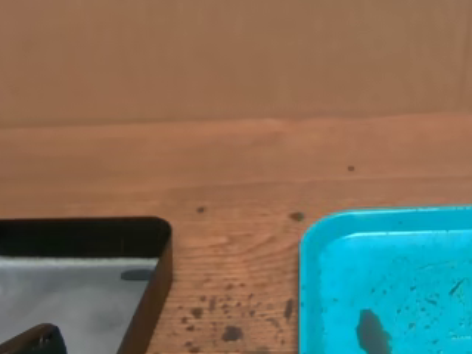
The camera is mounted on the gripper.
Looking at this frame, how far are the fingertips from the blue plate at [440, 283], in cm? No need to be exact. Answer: ~26 centimetres
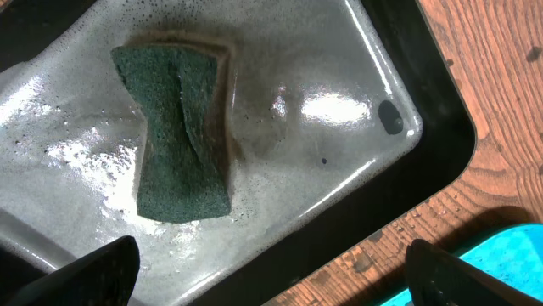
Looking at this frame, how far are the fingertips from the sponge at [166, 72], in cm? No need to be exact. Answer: ~9 centimetres
